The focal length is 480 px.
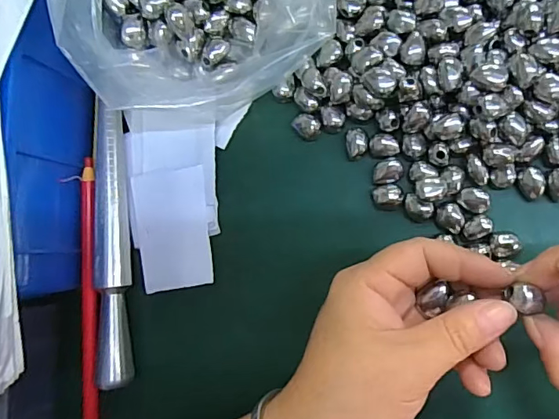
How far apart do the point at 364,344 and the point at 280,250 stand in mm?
127

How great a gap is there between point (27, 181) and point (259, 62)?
0.492 feet

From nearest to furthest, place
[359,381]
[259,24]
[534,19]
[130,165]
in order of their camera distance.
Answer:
1. [359,381]
2. [534,19]
3. [259,24]
4. [130,165]

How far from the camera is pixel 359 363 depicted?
0.660ft

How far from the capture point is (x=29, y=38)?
283mm

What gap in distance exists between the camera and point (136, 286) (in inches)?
12.96

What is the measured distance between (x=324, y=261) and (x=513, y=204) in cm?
12.3

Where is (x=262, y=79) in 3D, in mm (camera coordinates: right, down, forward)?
(-9, -83, 307)

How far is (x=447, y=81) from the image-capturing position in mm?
262

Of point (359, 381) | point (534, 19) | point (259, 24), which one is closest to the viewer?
point (359, 381)

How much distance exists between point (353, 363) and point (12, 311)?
16.7cm

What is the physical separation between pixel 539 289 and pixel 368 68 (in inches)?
6.30

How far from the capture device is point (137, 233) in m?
0.332

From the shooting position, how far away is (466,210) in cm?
27.7

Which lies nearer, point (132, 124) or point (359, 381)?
point (359, 381)

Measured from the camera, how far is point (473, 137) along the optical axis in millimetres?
272

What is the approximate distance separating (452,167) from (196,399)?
21.8 cm

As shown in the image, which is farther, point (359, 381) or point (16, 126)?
point (16, 126)

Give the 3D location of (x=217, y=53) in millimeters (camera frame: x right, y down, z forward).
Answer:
(-35, -94, 294)

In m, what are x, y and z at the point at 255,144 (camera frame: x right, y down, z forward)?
(-0.014, -0.044, 0.324)

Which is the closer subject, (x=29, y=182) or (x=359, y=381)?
(x=359, y=381)

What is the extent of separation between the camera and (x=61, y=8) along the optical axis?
0.254 metres

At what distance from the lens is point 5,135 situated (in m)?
0.263
